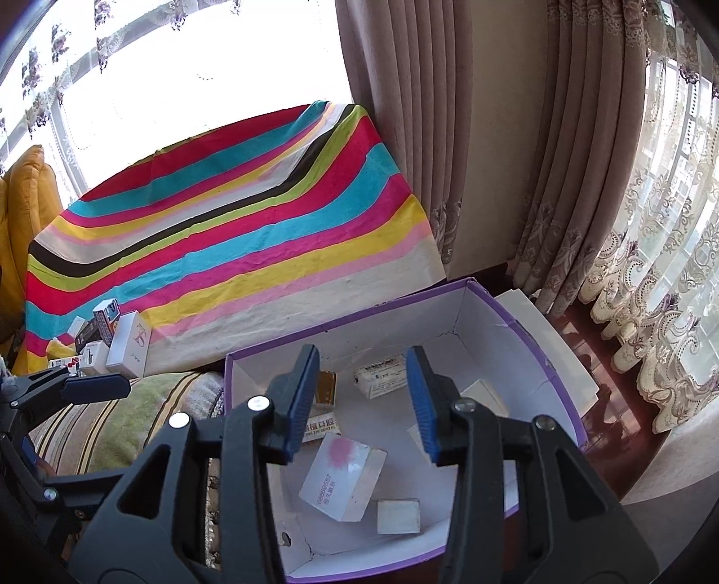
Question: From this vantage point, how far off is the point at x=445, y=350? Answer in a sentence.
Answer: In this image, the depth of the point at x=445, y=350 is roughly 0.370 m.

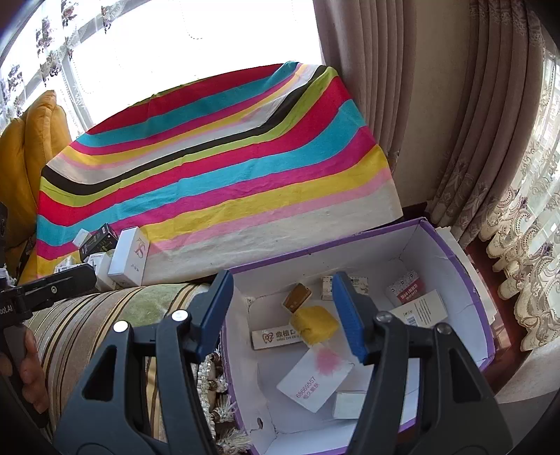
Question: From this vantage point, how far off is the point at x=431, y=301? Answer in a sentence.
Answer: In this image, the depth of the point at x=431, y=301 is roughly 0.244 m.

